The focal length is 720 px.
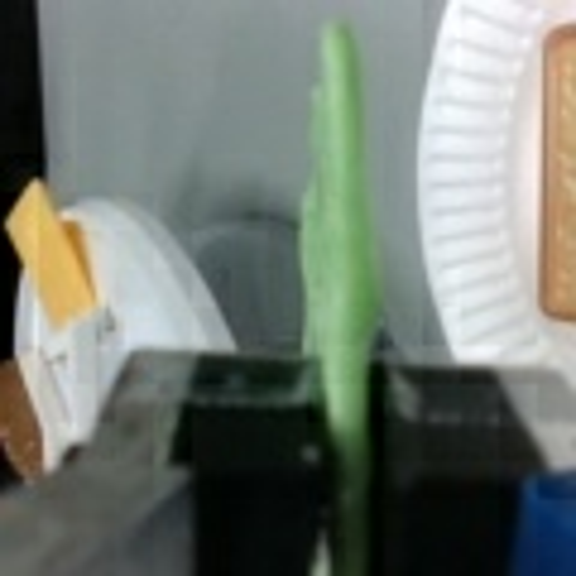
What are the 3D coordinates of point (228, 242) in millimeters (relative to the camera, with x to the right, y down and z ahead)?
(-43, -35, 371)

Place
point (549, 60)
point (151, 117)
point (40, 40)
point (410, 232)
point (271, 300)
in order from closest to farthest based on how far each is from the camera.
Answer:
point (549, 60) < point (410, 232) < point (271, 300) < point (151, 117) < point (40, 40)

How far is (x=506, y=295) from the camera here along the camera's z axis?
0.767ft

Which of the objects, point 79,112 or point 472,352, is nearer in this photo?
point 472,352

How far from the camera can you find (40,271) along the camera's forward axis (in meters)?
0.356

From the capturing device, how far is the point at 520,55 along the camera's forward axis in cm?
22.1

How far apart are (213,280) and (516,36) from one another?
211mm

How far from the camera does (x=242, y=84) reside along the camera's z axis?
0.369m

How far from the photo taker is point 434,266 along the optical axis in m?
0.248

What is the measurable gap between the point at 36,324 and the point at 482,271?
0.861 feet

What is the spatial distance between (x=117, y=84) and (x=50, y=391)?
0.236 meters

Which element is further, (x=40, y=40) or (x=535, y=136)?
(x=40, y=40)

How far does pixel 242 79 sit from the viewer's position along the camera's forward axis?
369mm

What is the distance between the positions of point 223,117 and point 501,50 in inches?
7.67

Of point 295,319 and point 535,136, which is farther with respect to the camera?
point 295,319

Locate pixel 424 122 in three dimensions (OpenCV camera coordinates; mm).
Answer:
(38, -63, 242)

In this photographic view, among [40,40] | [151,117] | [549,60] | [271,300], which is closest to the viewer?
[549,60]

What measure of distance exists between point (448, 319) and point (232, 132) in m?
0.187

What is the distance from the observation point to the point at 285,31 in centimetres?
33.7

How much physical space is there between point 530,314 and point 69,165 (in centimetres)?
45.1

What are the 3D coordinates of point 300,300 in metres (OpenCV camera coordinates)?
(-0.005, -0.005, 0.339)

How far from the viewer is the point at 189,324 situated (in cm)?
24.4

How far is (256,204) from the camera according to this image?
368 millimetres
